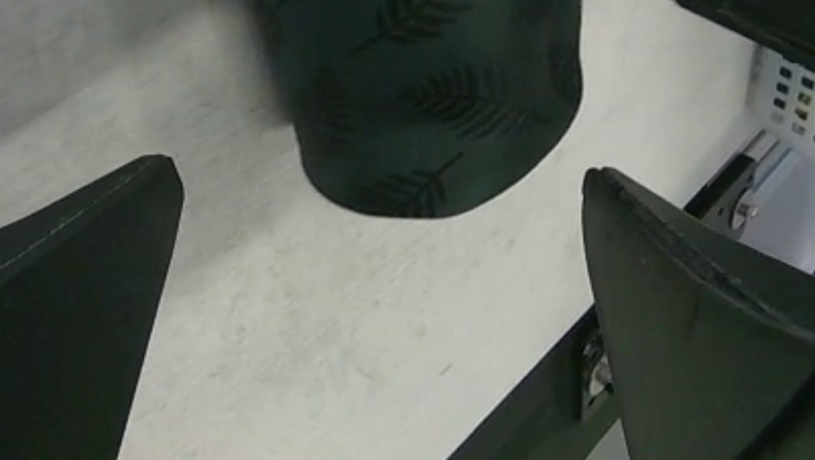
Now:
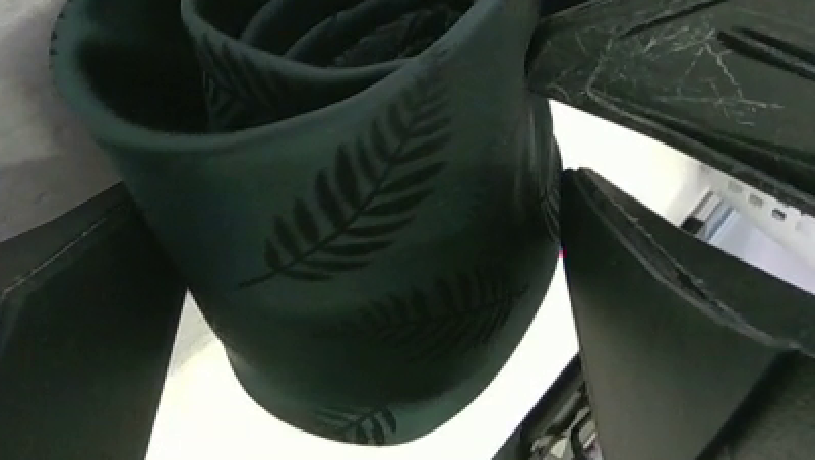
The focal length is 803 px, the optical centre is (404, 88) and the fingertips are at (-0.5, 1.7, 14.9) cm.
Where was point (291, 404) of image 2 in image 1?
[360, 178]
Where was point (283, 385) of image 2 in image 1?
[358, 156]
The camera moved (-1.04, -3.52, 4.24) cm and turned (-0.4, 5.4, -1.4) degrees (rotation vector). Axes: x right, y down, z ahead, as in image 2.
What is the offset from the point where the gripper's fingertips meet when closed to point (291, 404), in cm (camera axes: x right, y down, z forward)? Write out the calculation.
Match in image 1: (360, 178)
Lens distortion: small
With the camera's turn undone = (360, 178) rotated by (0.4, -5.4, 1.4) degrees = (281, 171)
Parallax in y = 171 - 404 = -233 px
Pixels from centre = 171 - 88 = 83 px
Depth = (focal length * move down - pixels from centre * move ahead) / parallax = (803 * (-3.52) - 83 * 4.24) / (-233) = (-2826.56 - 351.92) / (-233) = -3178.48 / (-233) = 13.6 cm
Right of the camera = (x - centre x) * depth / focal length = (291 - 404) * 13.6 / 803 = -1.9 cm
Down from the camera = (y - centre y) * depth / focal length = (404 - 88) * 13.6 / 803 = 5.4 cm
Offset = (right, down, depth) - fingertips = (-1.9, 5.4, 13.6) - (-0.5, 1.7, 14.9) = (-1.4, 3.7, -1.3) cm
Between the fingers? maybe
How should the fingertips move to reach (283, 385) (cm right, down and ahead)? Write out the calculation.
Match in image 1: (358, 156)
Lens distortion: small
With the camera's turn undone = (358, 156) rotated by (0.4, -5.4, 1.4) degrees = (280, 149)
Parallax in y = 149 - 385 = -236 px
Pixels from centre = 149 - 88 = 61 px
Depth = (focal length * move down - pixels from centre * move ahead) / parallax = (803 * (-3.52) - 61 * 4.24) / (-236) = (-2826.56 - 258.64) / (-236) = -3085.2 / (-236) = 13.1 cm
Right of the camera = (x - centre x) * depth / focal length = (283 - 404) * 13.1 / 803 = -2.0 cm
Down from the camera = (y - centre y) * depth / focal length = (385 - 88) * 13.1 / 803 = 4.8 cm
Offset = (right, down, depth) - fingertips = (-2.0, 4.8, 13.1) - (-0.5, 1.7, 14.9) = (-1.5, 3.1, -1.8) cm
Between the fingers? maybe
